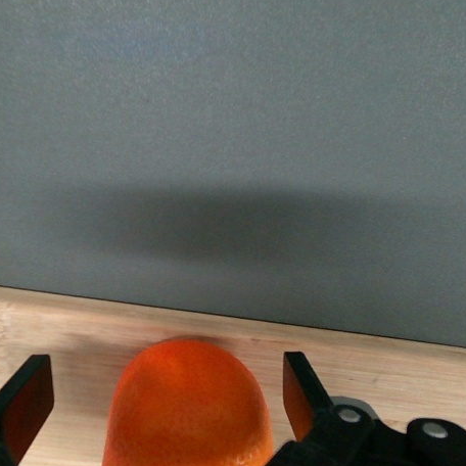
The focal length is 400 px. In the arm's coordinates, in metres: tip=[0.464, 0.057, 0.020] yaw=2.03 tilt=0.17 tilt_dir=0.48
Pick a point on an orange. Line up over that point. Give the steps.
Orange: at (189, 403)
Going straight down, the gripper lands at: (169, 378)
Gap right in the image ≈ 0.008 m
Gap up in the image ≈ 0.010 m, after correcting for the viewing angle (in raw pixels, the point is below the landing spot)
Image right, in the arm's axes = (cos(yaw), sin(yaw)) = (cos(2.03), sin(2.03)) = (-0.443, 0.896)
Image up, in the arm's axes = (-sin(yaw), cos(yaw)) = (-0.896, -0.443)
Move = gap right × image right + gap up × image up = 0.008 × (-0.443, 0.896) + 0.010 × (-0.896, -0.443) = (-0.013, 0.003) m
Goal = tip + move = (0.464, 0.057) + (-0.013, 0.003) = (0.451, 0.060) m
Distance to move = √((-0.013)² + 0.003²) = 0.013 m
Already lined up (within 0.02 m)? 0.013 < 0.02, so yes
